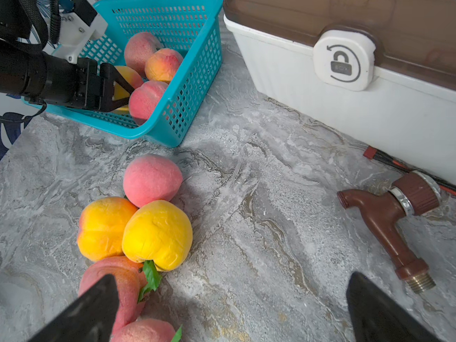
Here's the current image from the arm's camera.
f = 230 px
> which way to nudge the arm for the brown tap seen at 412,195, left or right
right
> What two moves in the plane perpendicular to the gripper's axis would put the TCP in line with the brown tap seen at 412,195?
17.2cm to the right and 4.7cm down
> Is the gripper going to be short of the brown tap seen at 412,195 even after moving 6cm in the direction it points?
yes
